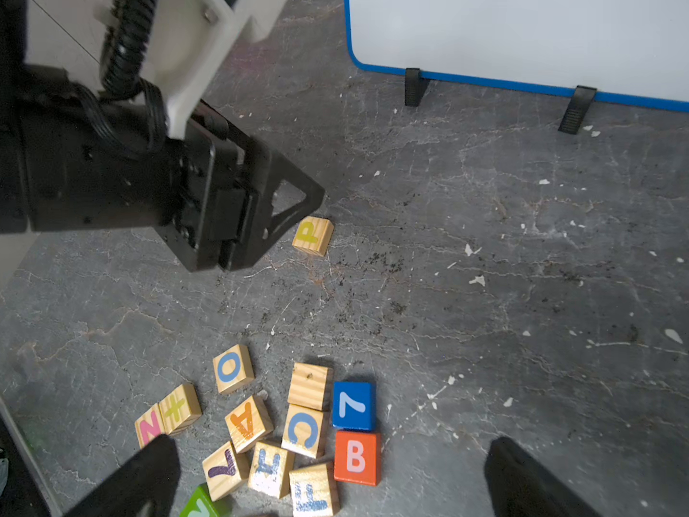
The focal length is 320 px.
- the spot at (105, 67) depth from viewpoint: 12.5 cm
- the spot at (353, 425) depth from viewpoint: 22.6 cm
- the spot at (439, 46) depth from viewpoint: 28.8 cm
- the spot at (92, 210) depth from viewpoint: 13.7 cm
- the spot at (207, 179) depth from viewpoint: 14.8 cm
- the spot at (575, 173) depth from viewpoint: 25.1 cm
- measured depth of the spot at (369, 225): 29.6 cm
